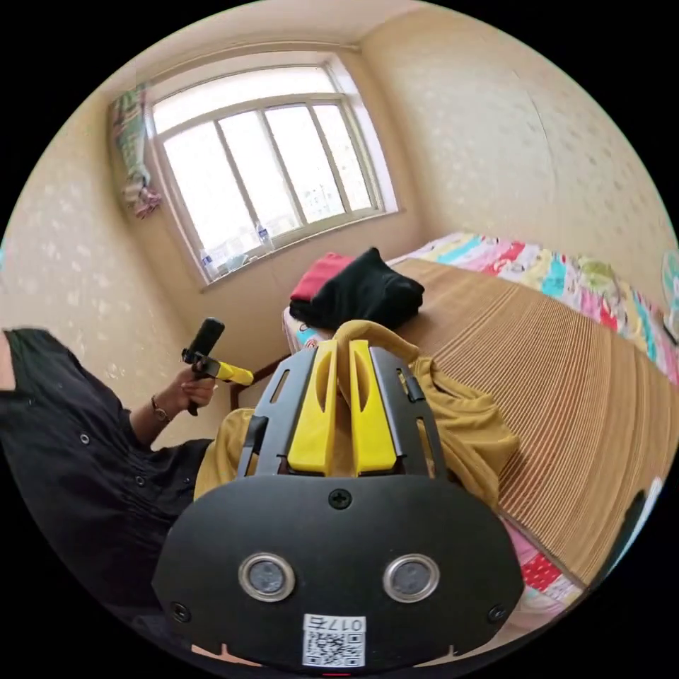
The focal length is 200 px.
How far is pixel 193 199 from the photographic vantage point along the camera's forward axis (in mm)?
1047

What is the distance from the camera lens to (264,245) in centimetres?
139.5

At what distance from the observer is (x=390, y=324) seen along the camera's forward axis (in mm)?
657

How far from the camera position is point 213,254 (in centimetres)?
131.2

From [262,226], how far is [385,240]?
1.101 m

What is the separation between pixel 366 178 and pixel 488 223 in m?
1.267

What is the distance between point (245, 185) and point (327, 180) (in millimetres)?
739

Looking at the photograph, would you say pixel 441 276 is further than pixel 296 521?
Yes

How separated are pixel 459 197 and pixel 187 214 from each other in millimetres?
2282

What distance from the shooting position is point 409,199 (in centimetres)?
162.6

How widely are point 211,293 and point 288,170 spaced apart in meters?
1.241

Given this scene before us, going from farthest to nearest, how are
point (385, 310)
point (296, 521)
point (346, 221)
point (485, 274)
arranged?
point (346, 221)
point (485, 274)
point (385, 310)
point (296, 521)

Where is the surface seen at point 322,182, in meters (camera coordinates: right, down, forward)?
(-0.154, -1.493, 1.458)

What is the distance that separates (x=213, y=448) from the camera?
1.201 feet

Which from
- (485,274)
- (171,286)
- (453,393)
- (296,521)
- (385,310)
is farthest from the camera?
(171,286)

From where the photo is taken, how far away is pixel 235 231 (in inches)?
52.26

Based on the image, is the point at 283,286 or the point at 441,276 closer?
the point at 441,276

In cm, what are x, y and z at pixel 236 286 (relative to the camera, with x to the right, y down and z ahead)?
(-79.4, -45.6, 136.6)

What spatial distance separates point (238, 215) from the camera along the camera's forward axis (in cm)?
128.1

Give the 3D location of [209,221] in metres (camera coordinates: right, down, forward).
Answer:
(-1.037, -0.990, 1.192)

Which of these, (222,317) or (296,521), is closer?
(296,521)

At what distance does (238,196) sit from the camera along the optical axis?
121.7cm

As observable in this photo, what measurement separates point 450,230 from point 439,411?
191.6 cm
